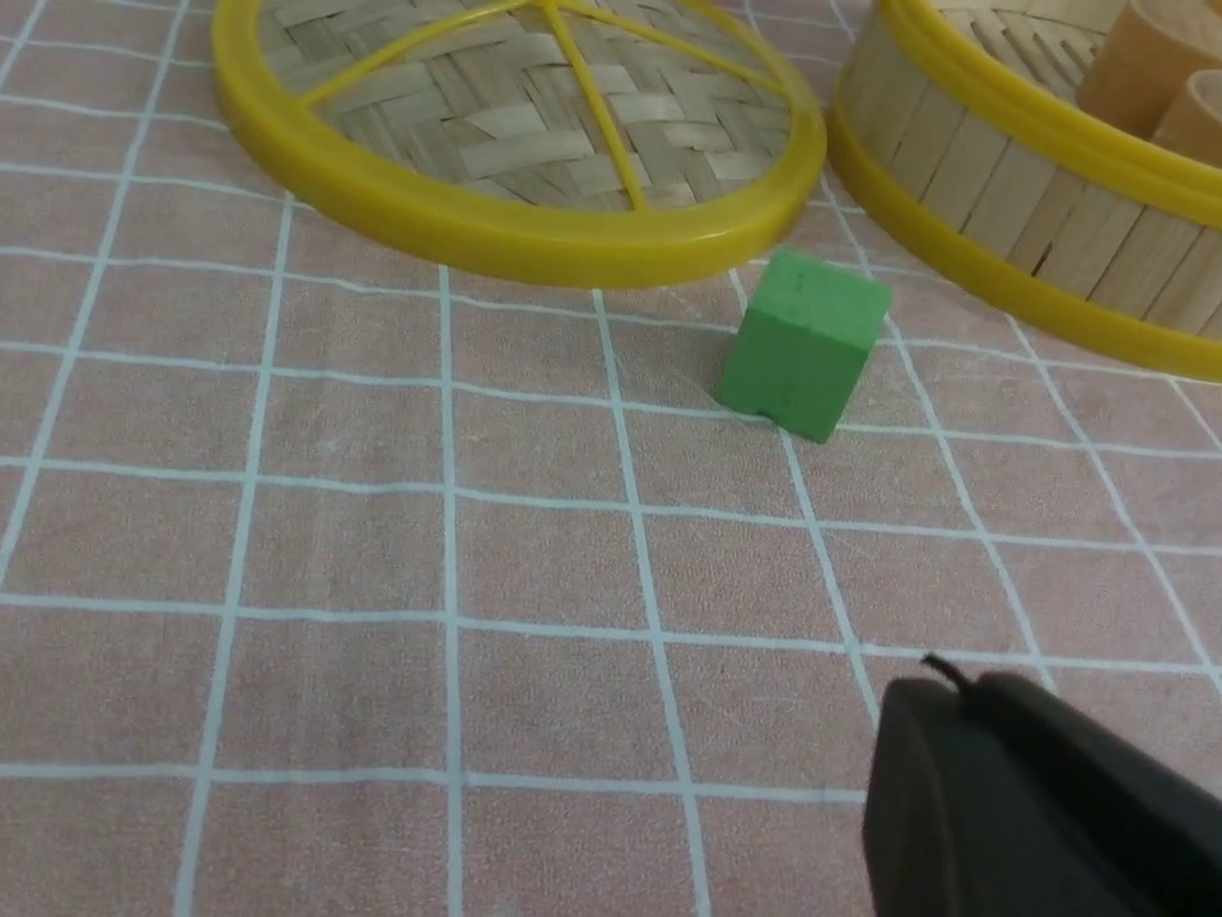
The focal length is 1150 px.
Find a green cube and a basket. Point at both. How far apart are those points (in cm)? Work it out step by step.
Green cube: pixel (815, 316), depth ≈ 30.8 cm
Basket: pixel (555, 142), depth ≈ 36.7 cm
Difference across the image ≈ 9.2 cm
Depth difference = 36.7 - 30.8 = 5.9 cm
Distance = √(difference across the image² + depth difference²) = √(9.2² + 5.9²) = 10.9 cm
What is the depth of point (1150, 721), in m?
0.274
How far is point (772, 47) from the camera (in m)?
0.508
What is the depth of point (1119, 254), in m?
0.362
